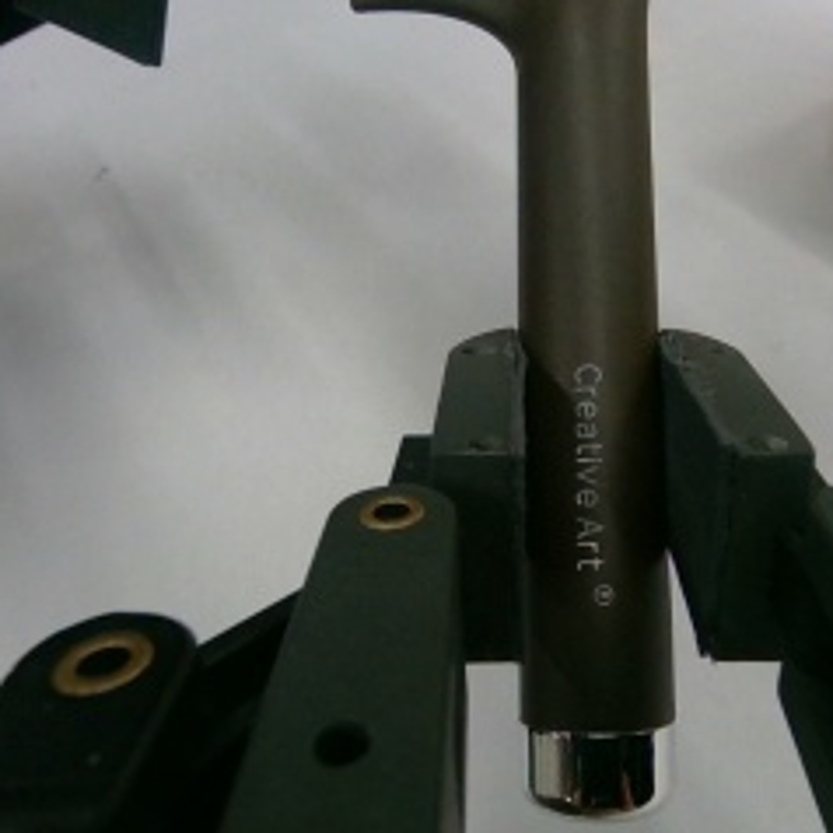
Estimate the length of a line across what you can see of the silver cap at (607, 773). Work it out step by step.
Real size ≈ 1.5 cm
Edge pixels: (530, 773), (666, 773)
Size in the image = 666 - 530 = 136 px
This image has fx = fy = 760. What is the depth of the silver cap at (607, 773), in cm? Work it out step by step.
Depth = focal length * real size / size in the image = 760 * 1.5 / 136 = 8.4 cm
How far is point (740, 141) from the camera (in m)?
0.252
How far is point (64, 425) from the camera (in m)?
0.238
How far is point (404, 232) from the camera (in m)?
0.257
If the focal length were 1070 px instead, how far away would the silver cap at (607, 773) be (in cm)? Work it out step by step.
Depth = focal length * real size / size in the image = 1070 * 1.5 / 136 = 11.8 cm
